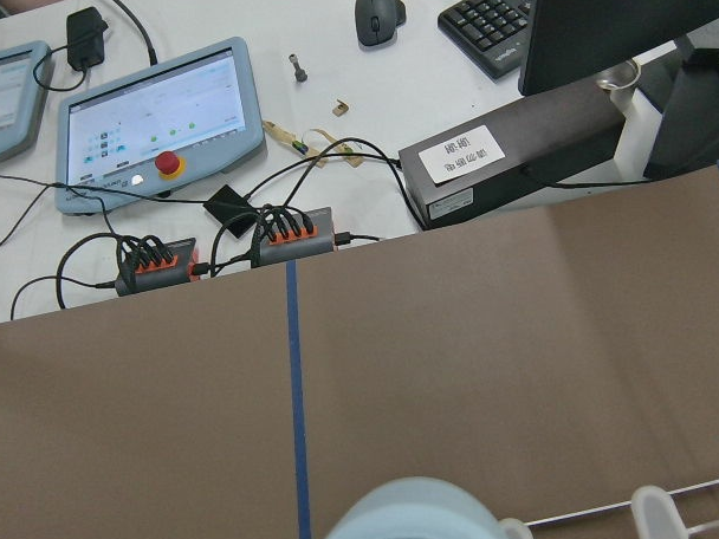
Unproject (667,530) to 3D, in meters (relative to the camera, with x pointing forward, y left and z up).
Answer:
(0.243, -0.139, -0.118)

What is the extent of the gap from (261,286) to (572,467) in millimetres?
310

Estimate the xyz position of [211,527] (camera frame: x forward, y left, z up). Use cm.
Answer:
(44.0, 11.9, -20.8)

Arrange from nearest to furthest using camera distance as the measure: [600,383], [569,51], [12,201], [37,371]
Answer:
[600,383], [569,51], [37,371], [12,201]

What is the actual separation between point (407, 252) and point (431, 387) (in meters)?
0.128

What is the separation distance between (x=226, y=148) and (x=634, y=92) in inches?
20.03

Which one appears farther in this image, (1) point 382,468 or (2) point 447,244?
(2) point 447,244

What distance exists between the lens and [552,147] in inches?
22.35

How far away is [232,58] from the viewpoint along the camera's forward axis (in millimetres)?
783

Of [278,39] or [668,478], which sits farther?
[278,39]

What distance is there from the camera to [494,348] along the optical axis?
0.453m

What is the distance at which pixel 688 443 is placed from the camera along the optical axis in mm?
392

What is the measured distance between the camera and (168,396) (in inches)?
19.61

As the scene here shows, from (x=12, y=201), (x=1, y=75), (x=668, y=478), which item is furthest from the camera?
(x=1, y=75)

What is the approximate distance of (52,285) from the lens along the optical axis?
711mm

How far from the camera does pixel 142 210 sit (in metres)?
0.730

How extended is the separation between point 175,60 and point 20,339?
0.456 metres

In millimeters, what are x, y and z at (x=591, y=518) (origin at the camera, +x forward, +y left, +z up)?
(384, -165, -177)

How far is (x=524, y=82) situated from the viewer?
500 mm

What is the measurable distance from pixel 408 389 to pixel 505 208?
26.9cm

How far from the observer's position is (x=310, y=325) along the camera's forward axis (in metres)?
0.498

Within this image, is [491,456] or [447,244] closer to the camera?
[491,456]

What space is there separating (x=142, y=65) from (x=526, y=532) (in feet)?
2.836
